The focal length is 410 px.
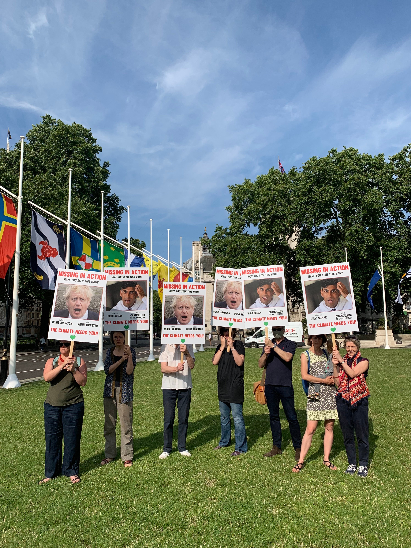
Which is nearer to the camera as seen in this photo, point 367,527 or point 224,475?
point 367,527

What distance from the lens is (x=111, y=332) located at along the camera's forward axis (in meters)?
6.88

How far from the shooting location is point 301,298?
50490 mm

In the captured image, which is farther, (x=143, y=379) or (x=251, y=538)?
(x=143, y=379)

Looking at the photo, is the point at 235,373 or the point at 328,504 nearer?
the point at 328,504

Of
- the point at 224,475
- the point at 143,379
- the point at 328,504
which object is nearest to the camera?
the point at 328,504

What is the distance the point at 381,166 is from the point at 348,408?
41.3m

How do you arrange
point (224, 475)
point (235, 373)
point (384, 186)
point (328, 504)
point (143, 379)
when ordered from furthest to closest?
point (384, 186)
point (143, 379)
point (235, 373)
point (224, 475)
point (328, 504)

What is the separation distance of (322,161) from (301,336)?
677 inches

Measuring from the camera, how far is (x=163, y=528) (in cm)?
440

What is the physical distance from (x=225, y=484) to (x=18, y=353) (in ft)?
118

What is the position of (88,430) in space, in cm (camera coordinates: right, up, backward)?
(-246, -329, -870)

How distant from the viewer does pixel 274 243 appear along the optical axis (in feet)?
146

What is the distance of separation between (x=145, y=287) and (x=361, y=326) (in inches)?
2416

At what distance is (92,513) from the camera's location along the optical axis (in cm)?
473

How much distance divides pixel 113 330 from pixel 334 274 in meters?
3.78

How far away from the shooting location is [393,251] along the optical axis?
39.9m

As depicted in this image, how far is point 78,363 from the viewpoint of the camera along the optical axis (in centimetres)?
596

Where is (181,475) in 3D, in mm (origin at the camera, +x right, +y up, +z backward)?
(-344, -2910, -5977)

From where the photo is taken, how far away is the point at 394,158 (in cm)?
4240

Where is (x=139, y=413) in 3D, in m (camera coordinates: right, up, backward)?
(-1.65, -3.48, -10.32)

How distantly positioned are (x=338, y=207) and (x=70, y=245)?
28690 mm

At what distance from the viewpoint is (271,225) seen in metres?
43.8
